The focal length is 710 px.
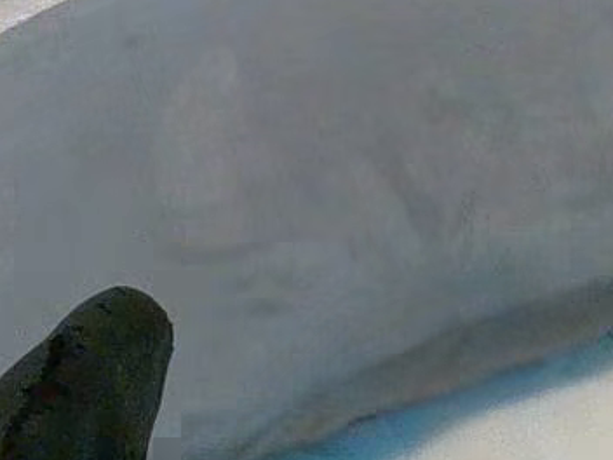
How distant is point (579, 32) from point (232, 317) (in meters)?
0.16

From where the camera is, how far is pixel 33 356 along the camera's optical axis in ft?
0.27

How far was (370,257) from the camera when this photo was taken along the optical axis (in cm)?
20.2

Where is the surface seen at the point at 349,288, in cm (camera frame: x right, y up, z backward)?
(1.2, -1.7, -19.9)

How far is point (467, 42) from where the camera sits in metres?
0.24

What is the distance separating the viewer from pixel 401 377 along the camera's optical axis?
217mm

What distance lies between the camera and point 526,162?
0.22 meters

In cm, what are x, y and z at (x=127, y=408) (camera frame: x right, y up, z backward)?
(-2.1, -2.1, -8.3)

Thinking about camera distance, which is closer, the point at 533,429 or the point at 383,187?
the point at 383,187

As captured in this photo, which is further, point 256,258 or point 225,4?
point 225,4

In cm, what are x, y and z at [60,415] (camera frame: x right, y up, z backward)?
(-2.5, -1.9, -7.1)

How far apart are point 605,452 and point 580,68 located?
0.14m

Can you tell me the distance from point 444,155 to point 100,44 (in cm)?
13.4

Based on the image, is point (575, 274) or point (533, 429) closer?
point (575, 274)

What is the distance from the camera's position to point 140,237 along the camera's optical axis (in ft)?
0.68

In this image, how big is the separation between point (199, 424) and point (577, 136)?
14.9 centimetres

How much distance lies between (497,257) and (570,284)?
2.7cm

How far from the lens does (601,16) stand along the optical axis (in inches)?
10.17

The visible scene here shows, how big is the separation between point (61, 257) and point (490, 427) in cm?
17.4

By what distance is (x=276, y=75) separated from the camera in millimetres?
233

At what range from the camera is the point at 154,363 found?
94 mm
